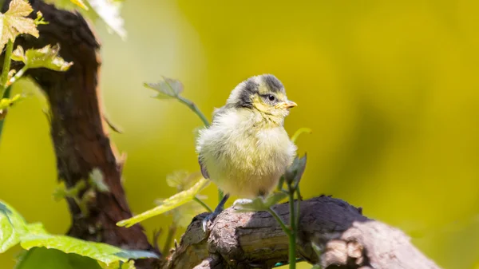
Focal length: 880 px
| the bird est. width | 4.8 cm |
| the young leaf seen at (168, 203) depth (from camera) | 40.4 cm |
| longest side of the young leaf seen at (168, 203) | 4.6 cm |
